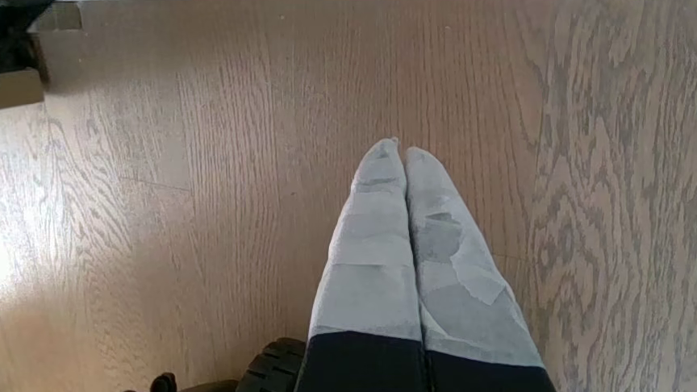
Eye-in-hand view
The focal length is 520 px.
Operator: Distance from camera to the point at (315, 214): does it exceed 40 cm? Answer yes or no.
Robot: yes
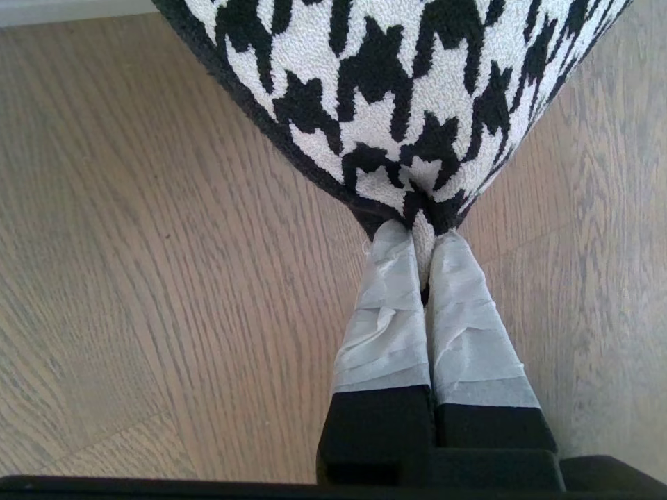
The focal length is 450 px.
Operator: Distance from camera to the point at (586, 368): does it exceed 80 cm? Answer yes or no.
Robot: no
